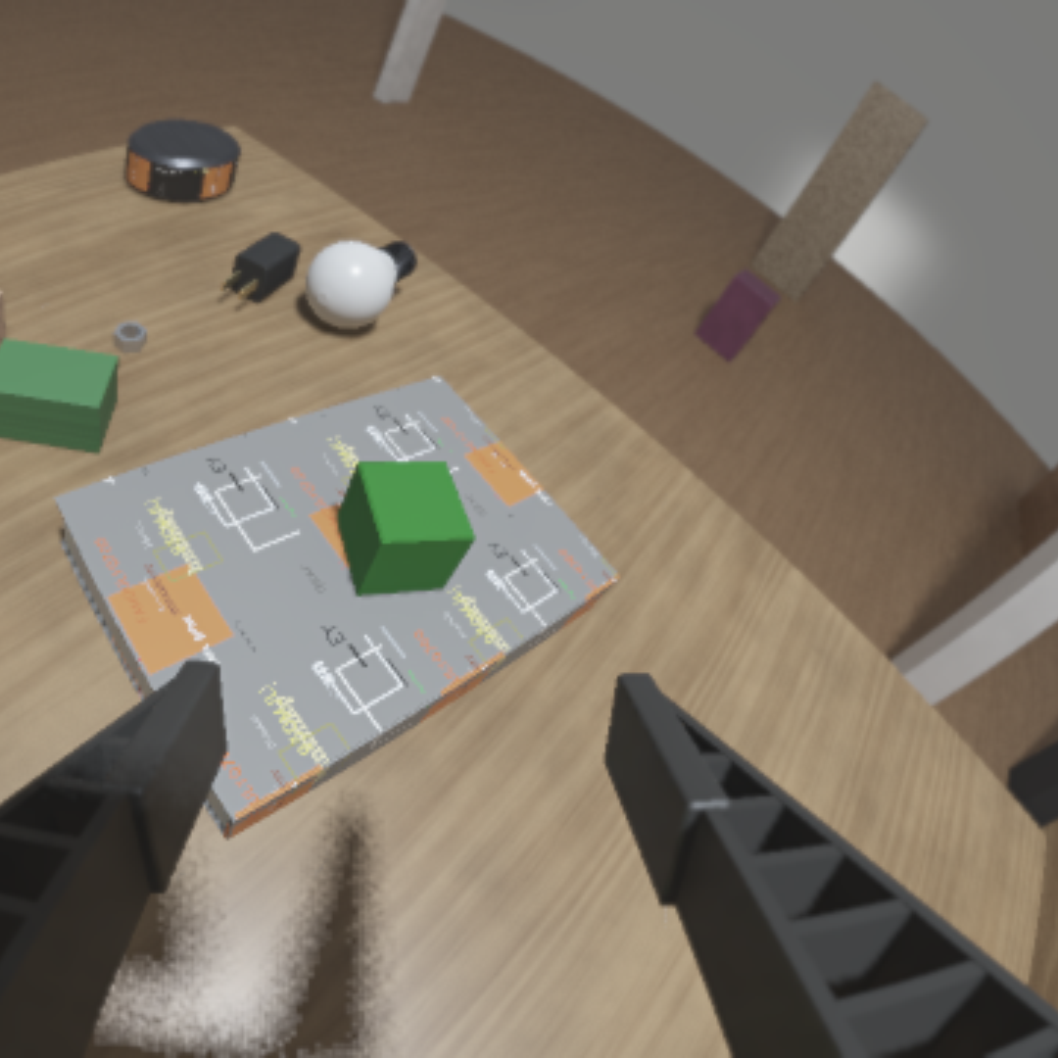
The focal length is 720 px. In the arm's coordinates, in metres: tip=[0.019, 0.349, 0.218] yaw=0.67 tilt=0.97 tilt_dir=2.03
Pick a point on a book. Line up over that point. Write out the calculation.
Book: at (289, 592)
Spot straight below the gripper: (283, 874)
Offset right in the picture ≈ -0.013 m
Offset up in the picture ≈ 0.098 m
Picture right, in the arm's axes = (cos(yaw), sin(yaw)) = (cos(0.67), sin(0.67)) = (0.784, 0.621)
Picture up, in the arm's axes = (-sin(yaw), cos(yaw)) = (-0.621, 0.784)
Move = offset right × picture right + offset up × picture up = -0.013 × (0.784, 0.621) + 0.098 × (-0.621, 0.784) = (-0.071, 0.069) m
Target = tip + move = (0.019, 0.349) + (-0.071, 0.069) = (-0.052, 0.418) m
Length of the move = √((-0.071)² + 0.069²) = 0.099 m
Lined up before moving (within 0.02 m)? 0.099 ≥ 0.02, so no
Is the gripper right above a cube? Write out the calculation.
Cube: at (404, 527)
Spot straight below the gripper: (283, 874)
Offset right in the picture ≈ 0.020 m
Offset up in the picture ≈ 0.109 m
Picture right, in the arm's axes = (cos(yaw), sin(yaw)) = (cos(0.67), sin(0.67)) = (0.784, 0.621)
Picture up, in the arm's axes = (-sin(yaw), cos(yaw)) = (-0.621, 0.784)
Move = offset right × picture right + offset up × picture up = 0.020 × (0.784, 0.621) + 0.109 × (-0.621, 0.784) = (-0.052, 0.098) m
Target = tip + move = (0.019, 0.349) + (-0.052, 0.098) = (-0.033, 0.447) m
Length of the move = √((-0.052)² + 0.098²) = 0.111 m
Lined up (within 0.02 m)? 0.111 ≥ 0.02, so no
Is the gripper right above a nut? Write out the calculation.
Nut: at (130, 336)
Spot straight below the gripper: (283, 874)
Offset right in the picture ≈ -0.121 m
Offset up in the picture ≈ 0.254 m
Picture right, in the arm's axes = (cos(yaw), sin(yaw)) = (cos(0.67), sin(0.67)) = (0.784, 0.621)
Picture up, in the arm's axes = (-sin(yaw), cos(yaw)) = (-0.621, 0.784)
Move = offset right × picture right + offset up × picture up = -0.121 × (0.784, 0.621) + 0.254 × (-0.621, 0.784) = (-0.253, 0.124) m
Target = tip + move = (0.019, 0.349) + (-0.253, 0.124) = (-0.234, 0.473) m
Length of the move = √((-0.253)² + 0.124²) = 0.282 m
Lined up (within 0.02 m)? 0.282 ≥ 0.02, so no
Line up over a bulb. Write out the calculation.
Bulb: at (357, 280)
Spot straight below the gripper: (283, 874)
Offset right in the picture ≈ -0.008 m, after correcting for the viewing angle (in raw pixels, the point is right of the landing spot)
Offset up in the picture ≈ 0.297 m
Picture right, in the arm's axes = (cos(yaw), sin(yaw)) = (cos(0.67), sin(0.67)) = (0.784, 0.621)
Picture up, in the arm's axes = (-sin(yaw), cos(yaw)) = (-0.621, 0.784)
Move = offset right × picture right + offset up × picture up = -0.008 × (0.784, 0.621) + 0.297 × (-0.621, 0.784) = (-0.191, 0.228) m
Target = tip + move = (0.019, 0.349) + (-0.191, 0.228) = (-0.172, 0.577) m
Length of the move = √((-0.191)² + 0.228²) = 0.297 m
Lined up before moving (within 0.02 m)? 0.297 ≥ 0.02, so no
